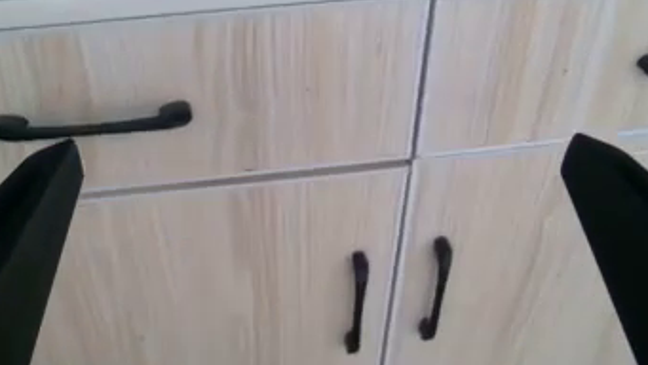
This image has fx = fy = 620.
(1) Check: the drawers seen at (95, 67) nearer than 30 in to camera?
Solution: Yes.
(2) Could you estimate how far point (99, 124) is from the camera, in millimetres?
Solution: 425
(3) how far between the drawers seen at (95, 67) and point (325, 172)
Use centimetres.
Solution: 20.8
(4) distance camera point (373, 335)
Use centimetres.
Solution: 69.6
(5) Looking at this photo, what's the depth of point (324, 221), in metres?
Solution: 0.567
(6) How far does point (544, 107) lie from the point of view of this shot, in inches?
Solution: 21.9
